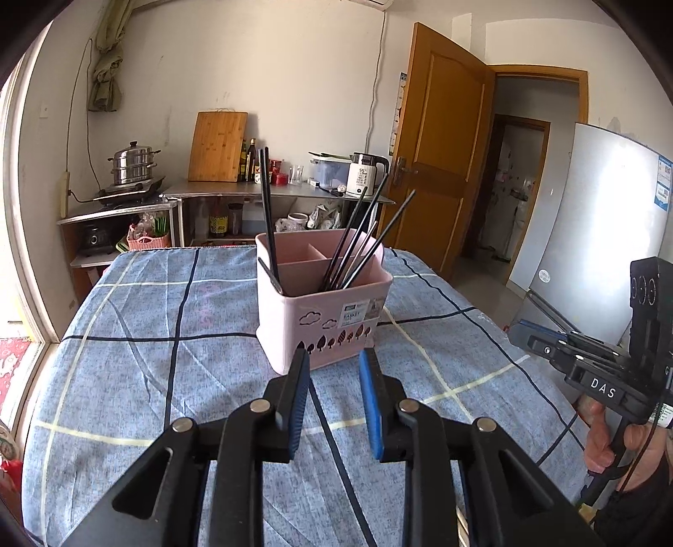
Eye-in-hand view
What depth would a depth sensor at the camera report for the spot at (215, 169)?
a. 127 cm
b. 265 cm
a. 127 cm
What depth would a depth sensor at the camera report for the spot at (537, 304)?
a. 304 cm
b. 157 cm
c. 81 cm
c. 81 cm
What depth would a depth sensor at the camera report for the spot at (279, 372)?
a. 29 cm
b. 18 cm
c. 47 cm
d. 77 cm
a. 29 cm
What depth would a depth sensor at the camera report for the spot at (186, 220)?
a. 248 cm
b. 113 cm
b. 113 cm
